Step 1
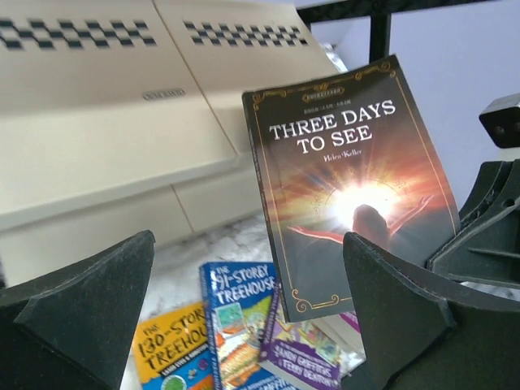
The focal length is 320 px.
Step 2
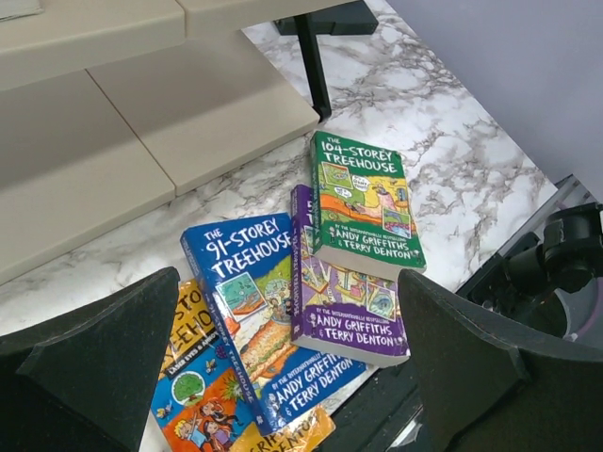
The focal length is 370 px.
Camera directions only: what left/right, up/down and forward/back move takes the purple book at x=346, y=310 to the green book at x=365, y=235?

Right: 2.5 centimetres, up: 7.7 centimetres, forward: 3.8 centimetres

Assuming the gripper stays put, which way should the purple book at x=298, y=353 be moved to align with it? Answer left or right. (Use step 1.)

Left

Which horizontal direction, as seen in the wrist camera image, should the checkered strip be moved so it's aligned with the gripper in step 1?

Right

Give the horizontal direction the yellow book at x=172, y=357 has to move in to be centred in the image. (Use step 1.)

Right

